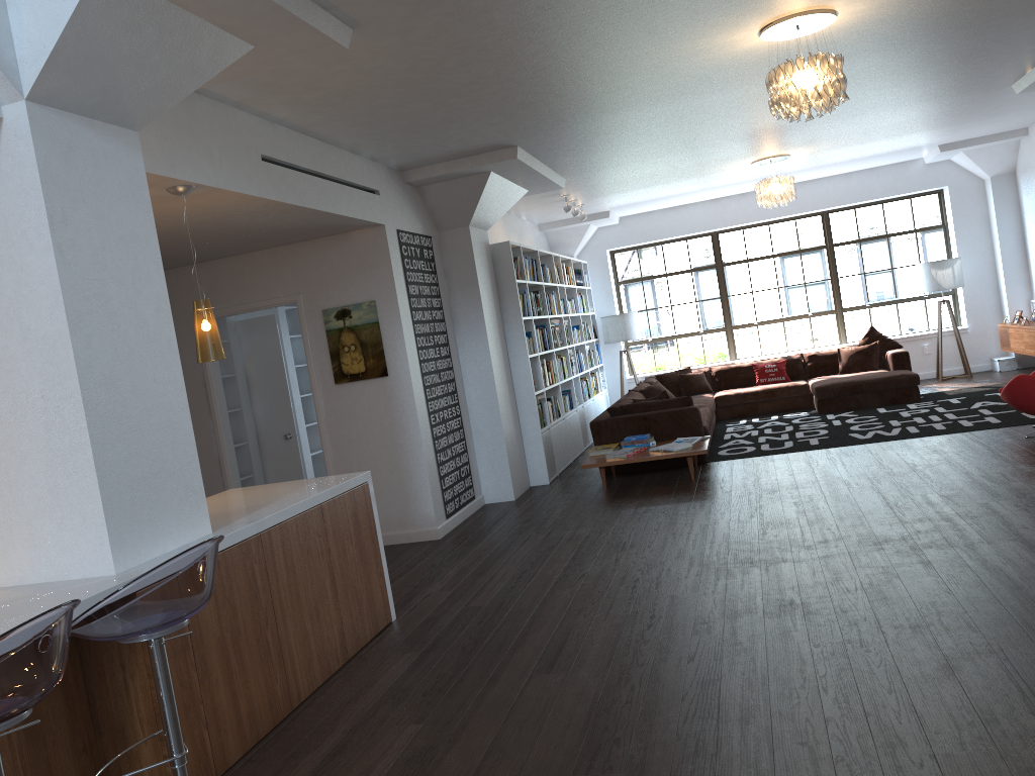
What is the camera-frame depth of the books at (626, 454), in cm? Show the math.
Edge pixels: (605, 456), (649, 447)
Physical size across the line of sight ≈ 40.0 cm
Size in pixels = √((649 - 605)² + (456 - 447)²) = 45 px
Focal length ≈ 900 px
Distance from the camera = focal length × physical size / size in pixels = 900 × 40.0 / 45 = 800.0 cm
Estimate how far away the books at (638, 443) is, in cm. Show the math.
Edge pixels: (620, 445), (655, 441)
Physical size across the line of sight ≈ 33.0 cm
Size in pixels = √((655 - 620)² + (445 - 441)²) = 35 px
Distance from the camera = focal length × physical size / size in pixels = 900 × 33.0 / 35 = 848.6 cm
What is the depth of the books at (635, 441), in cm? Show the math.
Edge pixels: (620, 443), (655, 441)
Physical size across the line of sight ≈ 32.7 cm
Size in pixels = √((655 - 620)² + (443 - 441)²) = 35 px
Distance from the camera = focal length × physical size / size in pixels = 900 × 32.7 / 35 = 840.9 cm
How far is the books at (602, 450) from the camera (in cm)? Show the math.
Edge pixels: (589, 451), (619, 447)
Physical size across the line of sight ≈ 28.4 cm
Size in pixels = √((619 - 589)² + (451 - 447)²) = 30 px
Distance from the camera = focal length × physical size / size in pixels = 900 × 28.4 / 30 = 852.0 cm
